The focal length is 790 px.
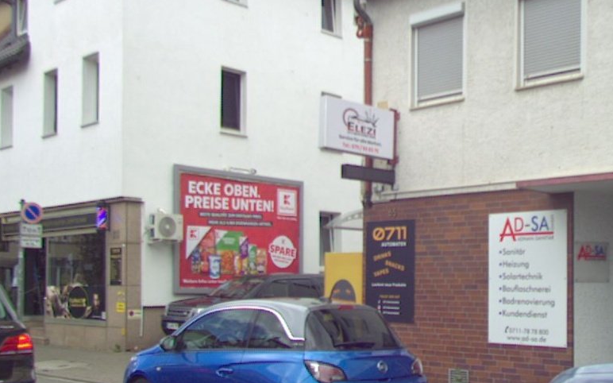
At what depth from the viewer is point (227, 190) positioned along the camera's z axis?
19219mm

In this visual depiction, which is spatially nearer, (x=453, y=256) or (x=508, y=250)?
(x=508, y=250)

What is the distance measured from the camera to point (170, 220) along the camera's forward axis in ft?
57.8

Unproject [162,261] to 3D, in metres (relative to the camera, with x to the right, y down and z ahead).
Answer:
(-3.14, 1.54, 17.97)

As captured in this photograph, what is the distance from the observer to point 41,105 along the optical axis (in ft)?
67.5

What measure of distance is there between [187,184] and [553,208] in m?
10.5

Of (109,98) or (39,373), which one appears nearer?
(39,373)

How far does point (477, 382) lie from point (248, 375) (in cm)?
438

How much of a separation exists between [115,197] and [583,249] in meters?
11.2

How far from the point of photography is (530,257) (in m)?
9.97

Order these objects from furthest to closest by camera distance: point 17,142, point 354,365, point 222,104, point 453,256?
point 17,142 → point 222,104 → point 453,256 → point 354,365

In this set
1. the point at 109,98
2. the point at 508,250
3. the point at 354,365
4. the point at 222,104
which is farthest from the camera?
the point at 222,104

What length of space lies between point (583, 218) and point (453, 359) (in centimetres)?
267

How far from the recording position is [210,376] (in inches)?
298

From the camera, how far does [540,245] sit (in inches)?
389

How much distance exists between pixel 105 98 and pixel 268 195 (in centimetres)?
436

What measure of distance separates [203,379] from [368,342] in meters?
1.69

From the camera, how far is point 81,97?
19.1 m

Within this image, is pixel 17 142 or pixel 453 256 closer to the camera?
pixel 453 256

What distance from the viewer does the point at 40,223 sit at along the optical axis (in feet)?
55.7

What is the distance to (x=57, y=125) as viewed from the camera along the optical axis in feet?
65.7

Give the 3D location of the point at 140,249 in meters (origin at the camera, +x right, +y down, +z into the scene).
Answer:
(-3.54, 1.25, 17.76)

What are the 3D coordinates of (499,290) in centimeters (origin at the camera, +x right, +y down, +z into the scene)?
(258, 128, 1028)
